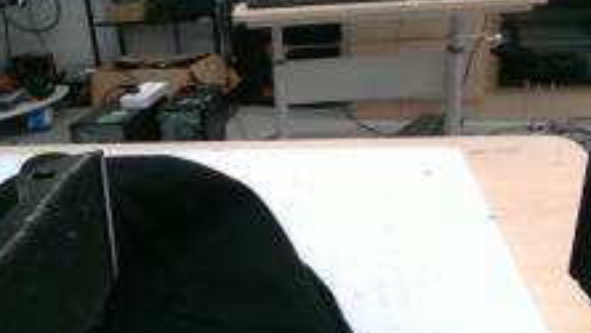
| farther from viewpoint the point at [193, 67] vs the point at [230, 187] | The point at [193, 67]. |
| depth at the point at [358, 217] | 361 mm. |
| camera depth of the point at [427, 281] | 290 mm. |
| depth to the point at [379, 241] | 331 mm. |
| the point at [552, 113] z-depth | 2575 mm. |
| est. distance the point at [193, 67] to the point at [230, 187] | 2491 mm. |
